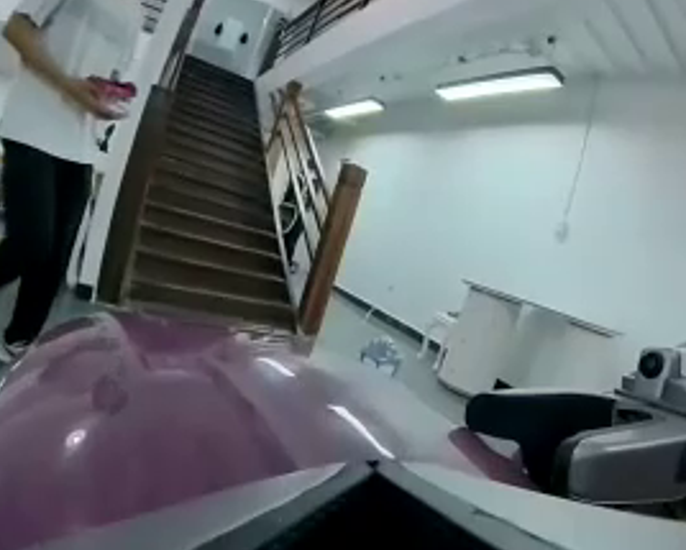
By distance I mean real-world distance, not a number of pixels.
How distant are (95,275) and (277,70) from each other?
4.062m

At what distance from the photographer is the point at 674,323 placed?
1.869m

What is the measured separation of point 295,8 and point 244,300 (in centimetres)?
651.2

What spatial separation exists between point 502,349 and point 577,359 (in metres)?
0.561

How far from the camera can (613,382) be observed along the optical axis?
2.121 metres

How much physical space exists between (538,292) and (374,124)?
324.0 centimetres

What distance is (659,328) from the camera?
6.362 ft

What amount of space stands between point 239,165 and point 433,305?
2.505 metres

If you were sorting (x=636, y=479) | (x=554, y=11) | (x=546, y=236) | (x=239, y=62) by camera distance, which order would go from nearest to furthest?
1. (x=636, y=479)
2. (x=554, y=11)
3. (x=546, y=236)
4. (x=239, y=62)

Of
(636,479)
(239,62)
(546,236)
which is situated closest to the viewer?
(636,479)

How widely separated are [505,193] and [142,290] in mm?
2884

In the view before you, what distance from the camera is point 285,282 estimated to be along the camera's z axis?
10.205ft

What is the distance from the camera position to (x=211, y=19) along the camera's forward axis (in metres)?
6.555

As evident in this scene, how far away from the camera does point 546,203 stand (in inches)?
108.33

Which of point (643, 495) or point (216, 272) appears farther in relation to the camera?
point (216, 272)

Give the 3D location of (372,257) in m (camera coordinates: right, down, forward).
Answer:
(0.340, -0.209, 4.474)

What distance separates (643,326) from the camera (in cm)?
202.7

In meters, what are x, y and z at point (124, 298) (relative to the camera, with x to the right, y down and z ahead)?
(-1.352, 0.142, 2.232)

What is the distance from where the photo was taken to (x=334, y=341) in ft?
9.724

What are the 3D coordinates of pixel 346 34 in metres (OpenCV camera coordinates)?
(0.017, -2.290, 3.328)

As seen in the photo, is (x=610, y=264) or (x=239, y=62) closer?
(x=610, y=264)

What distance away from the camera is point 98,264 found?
2067 mm

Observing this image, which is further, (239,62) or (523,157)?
(239,62)
